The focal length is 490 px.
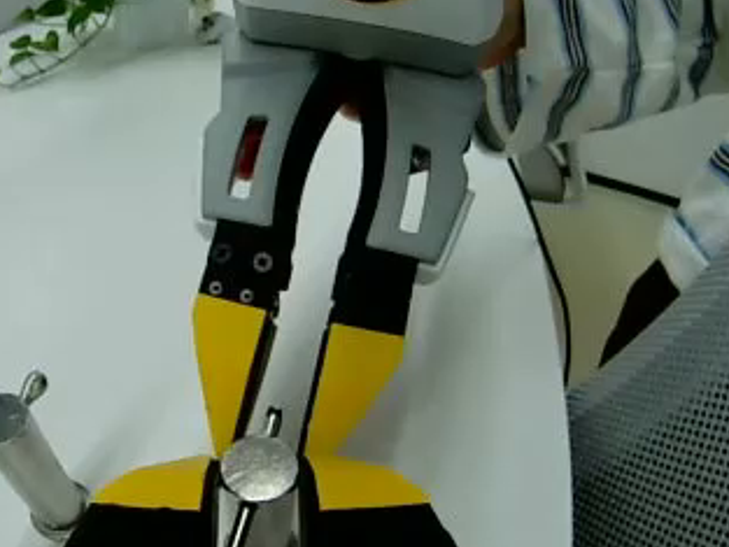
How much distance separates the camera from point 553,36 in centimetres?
19.1

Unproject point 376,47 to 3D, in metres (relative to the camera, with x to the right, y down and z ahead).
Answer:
(0.006, -0.066, 0.135)

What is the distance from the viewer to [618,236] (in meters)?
2.006

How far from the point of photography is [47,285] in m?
0.242

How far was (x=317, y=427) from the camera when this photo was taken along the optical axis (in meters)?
0.131

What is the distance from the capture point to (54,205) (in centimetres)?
30.8

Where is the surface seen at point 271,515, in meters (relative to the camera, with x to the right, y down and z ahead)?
(-0.022, 0.066, 0.121)

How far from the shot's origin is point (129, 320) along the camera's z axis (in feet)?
0.763

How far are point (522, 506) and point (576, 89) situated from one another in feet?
0.605

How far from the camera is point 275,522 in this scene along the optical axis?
12.6 cm

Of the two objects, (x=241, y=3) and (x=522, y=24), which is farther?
(x=522, y=24)

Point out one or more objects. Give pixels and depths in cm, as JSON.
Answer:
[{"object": "cotter pin", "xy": [231, 543], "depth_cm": 11.4}]

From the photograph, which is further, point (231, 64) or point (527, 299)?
point (527, 299)

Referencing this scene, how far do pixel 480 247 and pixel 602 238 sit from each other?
1.911 m

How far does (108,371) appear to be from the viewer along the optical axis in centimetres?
20.5

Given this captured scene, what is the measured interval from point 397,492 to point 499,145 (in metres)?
0.182

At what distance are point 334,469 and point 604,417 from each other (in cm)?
16.6

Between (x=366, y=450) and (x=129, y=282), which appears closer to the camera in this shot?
(x=366, y=450)
